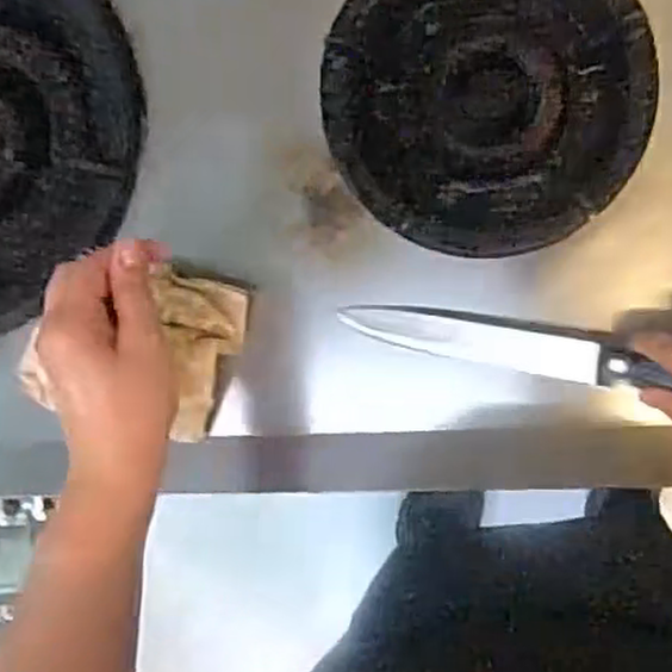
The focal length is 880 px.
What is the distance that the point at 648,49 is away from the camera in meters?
0.535

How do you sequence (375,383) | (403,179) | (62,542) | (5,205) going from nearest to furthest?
(62,542) < (403,179) < (5,205) < (375,383)

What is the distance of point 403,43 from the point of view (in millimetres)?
575

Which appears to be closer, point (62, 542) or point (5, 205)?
point (62, 542)

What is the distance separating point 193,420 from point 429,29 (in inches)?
11.67

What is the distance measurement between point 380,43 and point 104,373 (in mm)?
280

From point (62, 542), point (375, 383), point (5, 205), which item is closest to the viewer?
point (62, 542)

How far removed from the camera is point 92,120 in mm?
662

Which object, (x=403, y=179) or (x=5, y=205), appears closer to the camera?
(x=403, y=179)

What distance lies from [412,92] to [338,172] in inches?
2.79

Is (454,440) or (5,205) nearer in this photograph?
(5,205)

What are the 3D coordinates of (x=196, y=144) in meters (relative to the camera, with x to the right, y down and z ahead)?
(-0.097, -0.137, 0.657)

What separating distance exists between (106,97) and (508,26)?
0.945 ft

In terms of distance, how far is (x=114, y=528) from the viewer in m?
0.453

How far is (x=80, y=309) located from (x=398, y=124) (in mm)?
243

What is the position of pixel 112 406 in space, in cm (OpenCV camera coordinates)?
(-10.9, 3.6, 45.7)

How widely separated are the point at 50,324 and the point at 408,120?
0.263m

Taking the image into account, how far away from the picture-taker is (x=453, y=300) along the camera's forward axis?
66.4cm

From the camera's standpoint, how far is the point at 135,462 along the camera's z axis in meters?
0.461

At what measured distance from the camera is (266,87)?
27.71 inches

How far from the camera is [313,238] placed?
59.4 centimetres

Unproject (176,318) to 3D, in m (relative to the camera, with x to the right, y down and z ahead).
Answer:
(-0.099, -0.011, 0.585)

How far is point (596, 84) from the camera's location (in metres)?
0.551
